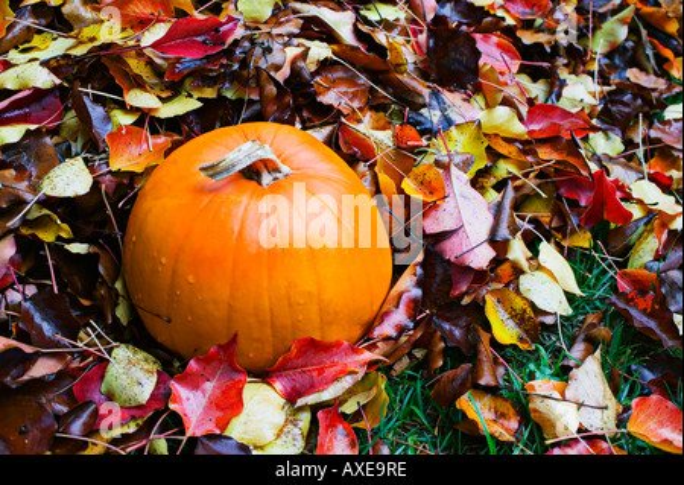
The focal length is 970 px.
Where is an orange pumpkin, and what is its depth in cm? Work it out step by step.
Location: (254, 245)
Endpoints: (123, 248), (388, 245)
Size in the image = sqrt((388 - 123)**2 + (248 - 245)**2) = 265 px
Physical size ~ 19.4 cm
Depth = focal length * physical size / size in the image = 970 * 19.4 / 265 = 71.0 cm
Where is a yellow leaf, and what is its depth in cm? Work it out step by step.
Location: (593, 396)
Endpoints: (584, 361), (604, 429)
Size in the image = sqrt((604 - 584)**2 + (429 - 361)**2) = 71 px
Physical size ~ 5.4 cm
Depth = focal length * physical size / size in the image = 970 * 5.4 / 71 = 73.8 cm
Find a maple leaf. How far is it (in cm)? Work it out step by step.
Location: (315, 367)
Endpoints: (266, 380), (382, 358)
Size in the image = sqrt((382 - 266)**2 + (380 - 358)**2) = 118 px
Physical size ~ 8.7 cm
Depth = focal length * physical size / size in the image = 970 * 8.7 / 118 = 71.5 cm
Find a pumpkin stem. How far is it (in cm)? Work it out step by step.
Location: (248, 164)
Endpoints: (199, 168), (289, 168)
Size in the image = 289 - 199 = 90 px
Physical size ~ 6.5 cm
Depth = focal length * physical size / size in the image = 970 * 6.5 / 90 = 70.1 cm
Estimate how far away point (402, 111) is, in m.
0.86
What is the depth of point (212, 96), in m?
0.81
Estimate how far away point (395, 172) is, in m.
0.82
